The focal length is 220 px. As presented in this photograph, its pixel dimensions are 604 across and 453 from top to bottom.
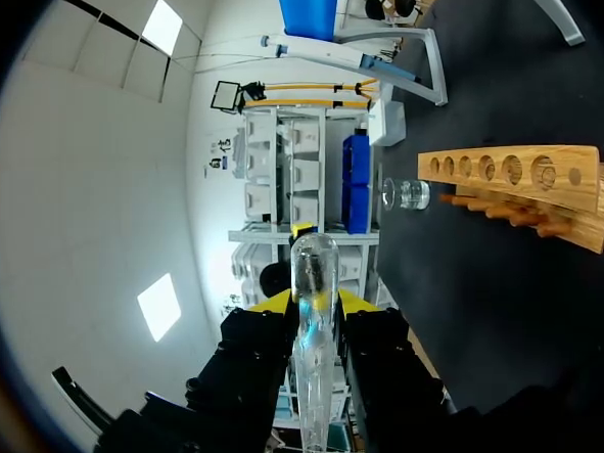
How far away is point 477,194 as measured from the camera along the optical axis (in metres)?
0.206

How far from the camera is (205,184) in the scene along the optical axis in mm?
2432

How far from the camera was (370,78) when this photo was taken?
1.951m

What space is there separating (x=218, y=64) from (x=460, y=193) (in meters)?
3.005

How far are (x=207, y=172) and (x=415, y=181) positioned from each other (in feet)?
8.211

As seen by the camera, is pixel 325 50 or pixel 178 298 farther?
pixel 178 298

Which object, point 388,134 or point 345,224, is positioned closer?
point 388,134

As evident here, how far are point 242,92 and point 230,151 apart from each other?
2.906ft

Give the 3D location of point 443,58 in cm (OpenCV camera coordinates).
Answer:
(24.0, -28.8, 22.5)

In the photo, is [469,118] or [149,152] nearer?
[469,118]

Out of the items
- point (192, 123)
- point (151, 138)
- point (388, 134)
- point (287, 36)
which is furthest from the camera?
point (192, 123)

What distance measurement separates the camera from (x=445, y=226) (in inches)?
12.31

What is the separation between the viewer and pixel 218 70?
2.060 metres

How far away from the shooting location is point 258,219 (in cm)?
237.7

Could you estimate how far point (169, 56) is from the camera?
4.890 ft

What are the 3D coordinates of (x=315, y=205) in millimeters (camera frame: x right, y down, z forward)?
(113, -183, 1834)

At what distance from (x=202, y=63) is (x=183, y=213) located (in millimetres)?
2023

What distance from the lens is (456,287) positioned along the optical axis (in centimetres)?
26.7

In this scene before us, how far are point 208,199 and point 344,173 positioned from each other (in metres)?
1.642

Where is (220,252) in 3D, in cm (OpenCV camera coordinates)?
(-105.3, 33.6, 262.8)

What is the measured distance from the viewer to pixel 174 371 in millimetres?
1905

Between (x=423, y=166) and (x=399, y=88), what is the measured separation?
14.55 inches

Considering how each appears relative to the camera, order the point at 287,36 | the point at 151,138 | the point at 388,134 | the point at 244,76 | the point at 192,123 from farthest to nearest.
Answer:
the point at 192,123 → the point at 244,76 → the point at 151,138 → the point at 388,134 → the point at 287,36
